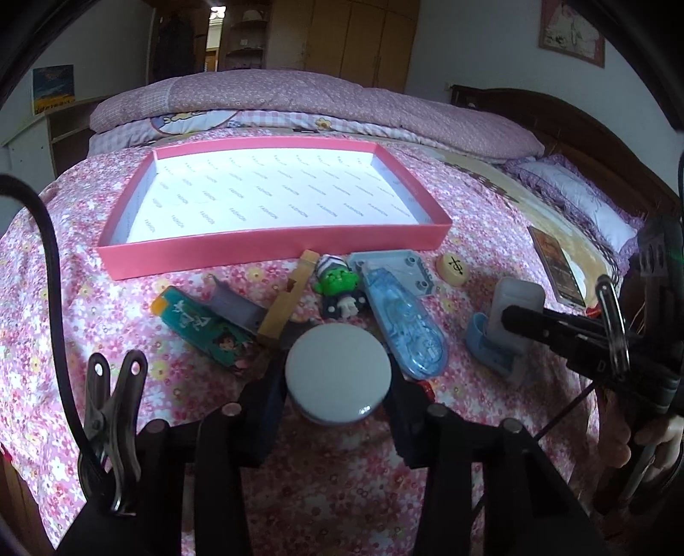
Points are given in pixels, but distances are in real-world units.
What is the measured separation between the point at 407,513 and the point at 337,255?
0.175 m

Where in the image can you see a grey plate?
(394, 266)

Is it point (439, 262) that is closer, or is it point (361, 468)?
point (361, 468)

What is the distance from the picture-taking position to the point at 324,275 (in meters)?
0.167

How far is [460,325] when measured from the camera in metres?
0.181

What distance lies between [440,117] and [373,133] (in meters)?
0.320

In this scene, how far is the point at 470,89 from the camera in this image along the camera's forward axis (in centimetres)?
141.4

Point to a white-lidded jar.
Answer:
(337,376)

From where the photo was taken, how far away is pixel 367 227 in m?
0.177

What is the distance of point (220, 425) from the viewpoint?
65mm

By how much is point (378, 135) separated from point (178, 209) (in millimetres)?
777

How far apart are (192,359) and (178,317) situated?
0.026m

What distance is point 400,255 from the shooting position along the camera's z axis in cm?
20.6

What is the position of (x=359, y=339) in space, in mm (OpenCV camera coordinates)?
(11, 18, 100)

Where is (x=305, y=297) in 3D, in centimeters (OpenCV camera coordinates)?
(-1.6, 0.3, 16.7)

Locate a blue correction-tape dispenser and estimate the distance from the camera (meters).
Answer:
(405, 321), 0.153 meters

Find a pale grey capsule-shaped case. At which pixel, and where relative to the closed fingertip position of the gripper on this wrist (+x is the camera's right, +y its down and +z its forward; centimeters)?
[518,292], offset (13.1, -3.5, 1.9)

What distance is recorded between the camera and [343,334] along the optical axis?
10.1 cm

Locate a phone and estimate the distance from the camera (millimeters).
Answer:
(555, 266), 283 millimeters

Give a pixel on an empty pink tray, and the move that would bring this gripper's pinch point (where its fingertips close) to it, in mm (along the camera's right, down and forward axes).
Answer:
[273,248], offset (-38, -64, 41)

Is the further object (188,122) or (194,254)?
(188,122)

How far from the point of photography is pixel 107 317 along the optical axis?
12.8 cm

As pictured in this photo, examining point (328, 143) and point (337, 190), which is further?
point (328, 143)
